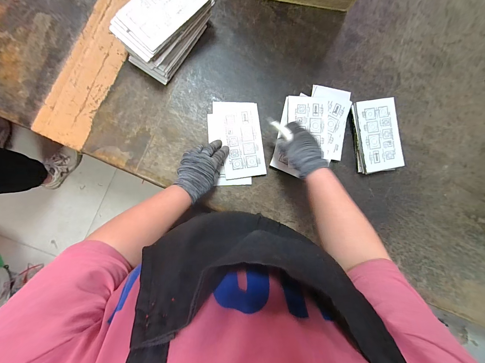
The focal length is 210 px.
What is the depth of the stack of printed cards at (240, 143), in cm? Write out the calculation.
Edges: (226, 101), (237, 180)
Real size ≈ 18.4 cm
Size in pixels = √((237 - 226)² + (180 - 101)²) = 80 px
Distance from the camera = focal length · real size / size in pixels = 210 · 18.4 / 80 = 48.3 cm
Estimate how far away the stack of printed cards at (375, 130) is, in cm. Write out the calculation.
Edges: (370, 100), (382, 171)
Real size ≈ 17.1 cm
Size in pixels = √((382 - 370)² + (171 - 100)²) = 72 px
Distance from the camera = focal length · real size / size in pixels = 210 · 17.1 / 72 = 49.9 cm
